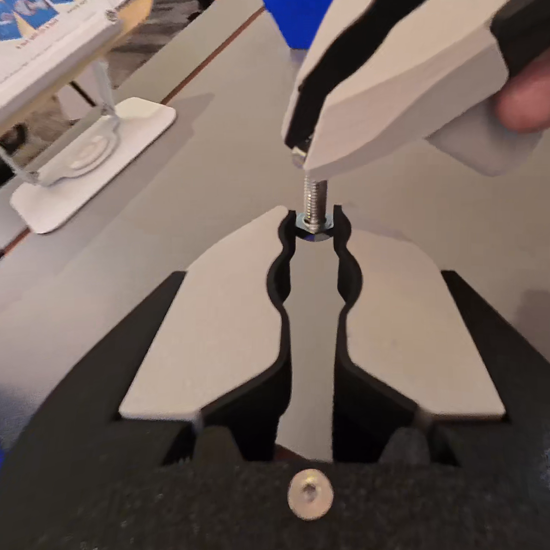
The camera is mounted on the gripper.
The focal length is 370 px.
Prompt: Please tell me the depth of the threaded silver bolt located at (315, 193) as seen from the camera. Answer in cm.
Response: Roughly 12.0 cm.

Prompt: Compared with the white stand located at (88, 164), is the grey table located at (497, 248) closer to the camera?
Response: yes

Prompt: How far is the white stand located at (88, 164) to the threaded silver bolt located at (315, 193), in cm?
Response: Approximately 46.6 cm.

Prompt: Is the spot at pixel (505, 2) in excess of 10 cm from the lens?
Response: no

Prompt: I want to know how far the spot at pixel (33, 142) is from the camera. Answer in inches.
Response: Its depth is about 109.1 in.

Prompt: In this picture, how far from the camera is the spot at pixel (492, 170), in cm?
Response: The camera is 10.4 cm from the spot at pixel (492, 170).

